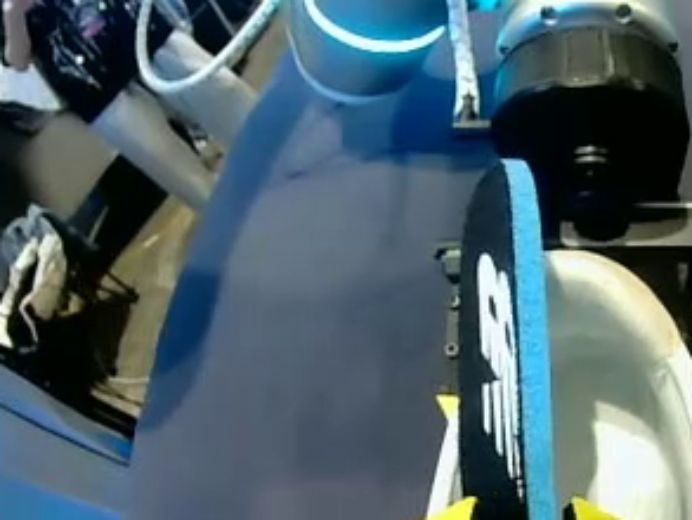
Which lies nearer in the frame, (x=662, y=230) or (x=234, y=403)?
(x=662, y=230)

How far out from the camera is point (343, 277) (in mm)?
326

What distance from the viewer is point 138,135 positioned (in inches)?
57.82

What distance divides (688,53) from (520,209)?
1.075ft

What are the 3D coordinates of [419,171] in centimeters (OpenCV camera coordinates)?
(5.0, -6.3, 35.0)

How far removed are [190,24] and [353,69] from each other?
2.873 meters

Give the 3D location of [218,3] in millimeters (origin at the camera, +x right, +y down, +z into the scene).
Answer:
(-1026, -1738, 3084)

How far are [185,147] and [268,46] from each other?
1836 mm

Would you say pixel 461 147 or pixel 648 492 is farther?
pixel 461 147

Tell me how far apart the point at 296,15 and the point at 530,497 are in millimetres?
329

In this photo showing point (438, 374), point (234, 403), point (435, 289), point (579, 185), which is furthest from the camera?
point (234, 403)

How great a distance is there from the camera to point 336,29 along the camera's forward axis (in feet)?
0.958

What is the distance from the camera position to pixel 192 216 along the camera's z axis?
222.0 centimetres

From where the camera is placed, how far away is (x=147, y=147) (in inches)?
59.47

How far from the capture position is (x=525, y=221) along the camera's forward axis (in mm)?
100

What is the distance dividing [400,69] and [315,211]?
0.123 meters

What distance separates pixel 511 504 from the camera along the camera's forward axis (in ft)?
0.293

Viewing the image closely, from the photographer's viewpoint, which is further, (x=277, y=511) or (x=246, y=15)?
(x=246, y=15)

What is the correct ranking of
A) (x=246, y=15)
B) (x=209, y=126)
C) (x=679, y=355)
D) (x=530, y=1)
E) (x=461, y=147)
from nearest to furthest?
(x=679, y=355) < (x=530, y=1) < (x=461, y=147) < (x=209, y=126) < (x=246, y=15)

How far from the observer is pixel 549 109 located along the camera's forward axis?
137 mm

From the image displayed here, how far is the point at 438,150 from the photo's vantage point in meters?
0.354

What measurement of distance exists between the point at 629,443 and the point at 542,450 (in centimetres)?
6.5

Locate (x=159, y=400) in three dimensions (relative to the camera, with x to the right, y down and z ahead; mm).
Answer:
(-154, 101, 365)
